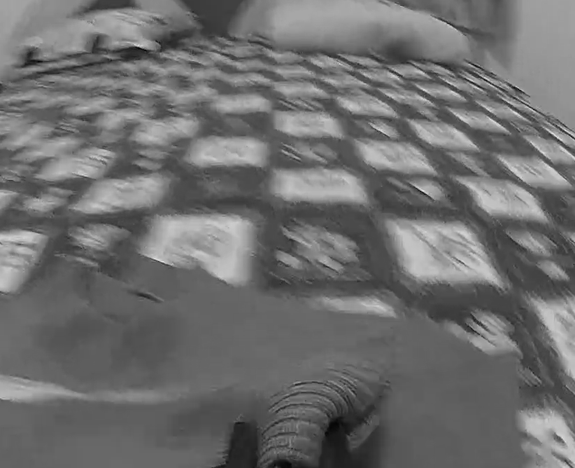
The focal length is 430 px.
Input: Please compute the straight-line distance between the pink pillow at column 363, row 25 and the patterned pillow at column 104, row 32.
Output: About 0.697 metres, straight-line.
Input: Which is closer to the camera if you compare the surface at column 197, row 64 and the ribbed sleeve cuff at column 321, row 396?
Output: The ribbed sleeve cuff at column 321, row 396.
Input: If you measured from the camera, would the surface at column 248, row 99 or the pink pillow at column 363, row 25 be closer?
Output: The surface at column 248, row 99 is in front.
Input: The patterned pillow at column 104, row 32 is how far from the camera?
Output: Roughly 1.049 metres.
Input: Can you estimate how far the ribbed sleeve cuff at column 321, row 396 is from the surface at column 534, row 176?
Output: ~0.405 metres
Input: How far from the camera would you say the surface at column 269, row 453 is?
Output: 0.097 metres, roughly.
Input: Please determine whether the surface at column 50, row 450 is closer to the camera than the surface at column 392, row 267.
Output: Yes.
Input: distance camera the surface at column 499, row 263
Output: Roughly 0.266 metres from the viewpoint.
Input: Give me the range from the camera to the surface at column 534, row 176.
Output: Estimated at 0.404 metres.
